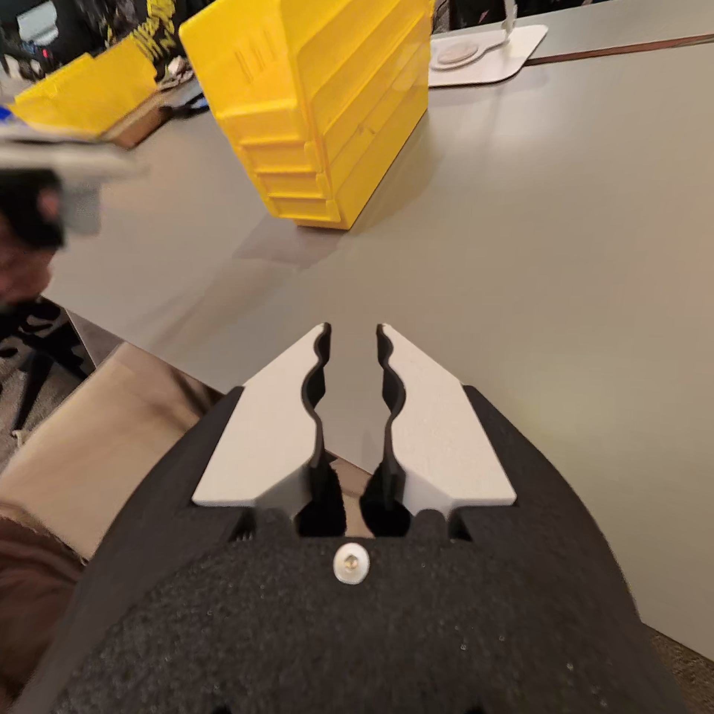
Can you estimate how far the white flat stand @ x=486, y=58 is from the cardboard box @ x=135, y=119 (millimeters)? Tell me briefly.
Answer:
Just about 795 millimetres.
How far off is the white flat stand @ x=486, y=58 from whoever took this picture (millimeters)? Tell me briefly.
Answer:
It's roughly 459 millimetres from the lens.
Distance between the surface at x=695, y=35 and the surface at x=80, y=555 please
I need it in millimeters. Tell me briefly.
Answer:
~862 millimetres
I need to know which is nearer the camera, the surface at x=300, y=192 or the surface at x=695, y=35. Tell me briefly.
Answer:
The surface at x=300, y=192 sits closer.
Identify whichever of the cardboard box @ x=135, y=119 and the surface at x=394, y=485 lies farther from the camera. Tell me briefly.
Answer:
That's the cardboard box @ x=135, y=119.
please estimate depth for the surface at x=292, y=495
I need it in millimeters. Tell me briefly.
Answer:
Depth: 69 millimetres.
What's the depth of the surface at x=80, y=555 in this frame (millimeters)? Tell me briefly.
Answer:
Close to 276 millimetres.
